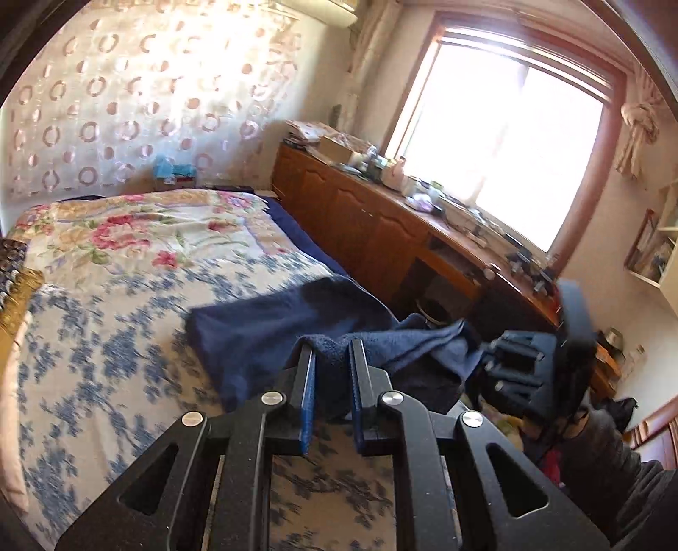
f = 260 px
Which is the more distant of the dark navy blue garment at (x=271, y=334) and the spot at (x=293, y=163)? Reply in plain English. I think the spot at (x=293, y=163).
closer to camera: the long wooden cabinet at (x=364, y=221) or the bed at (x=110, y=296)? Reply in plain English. The nearer one is the bed.
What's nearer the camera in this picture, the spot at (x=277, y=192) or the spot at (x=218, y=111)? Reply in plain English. The spot at (x=218, y=111) is nearer.
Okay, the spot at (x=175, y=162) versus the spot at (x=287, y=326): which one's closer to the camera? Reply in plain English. Going with the spot at (x=287, y=326).
